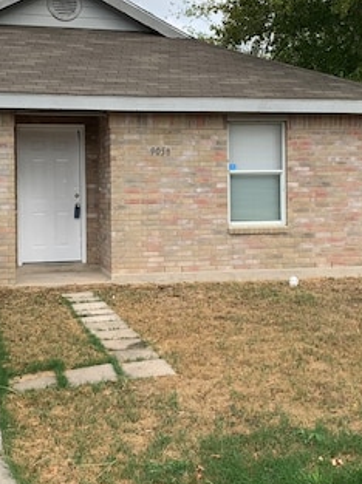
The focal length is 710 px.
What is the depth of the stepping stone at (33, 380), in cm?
573.4
